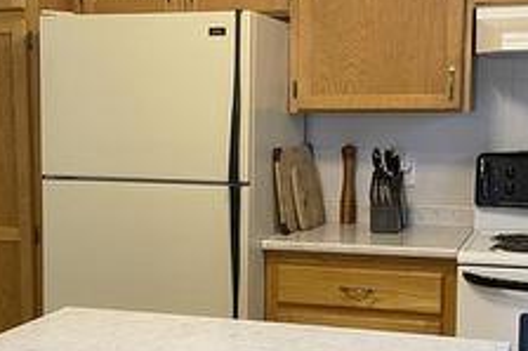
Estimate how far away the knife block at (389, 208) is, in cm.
336.7
